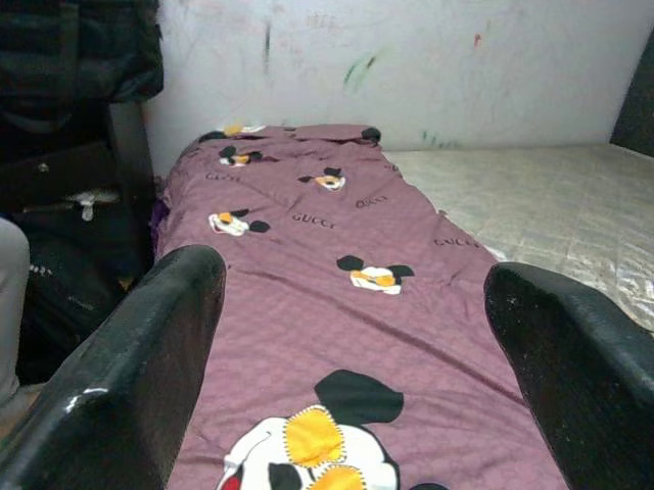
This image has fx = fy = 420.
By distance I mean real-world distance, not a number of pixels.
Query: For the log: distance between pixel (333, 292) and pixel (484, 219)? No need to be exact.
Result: Around 52 cm.
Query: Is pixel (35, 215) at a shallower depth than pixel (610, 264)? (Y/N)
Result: N.
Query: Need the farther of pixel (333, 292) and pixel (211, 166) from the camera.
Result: Pixel (211, 166).
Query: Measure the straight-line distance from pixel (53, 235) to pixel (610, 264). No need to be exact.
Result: Around 128 cm.
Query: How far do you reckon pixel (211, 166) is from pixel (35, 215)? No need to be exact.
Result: Around 43 cm.
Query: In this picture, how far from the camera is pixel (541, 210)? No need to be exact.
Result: Around 111 cm.
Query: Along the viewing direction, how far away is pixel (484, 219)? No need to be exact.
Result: Around 103 cm.
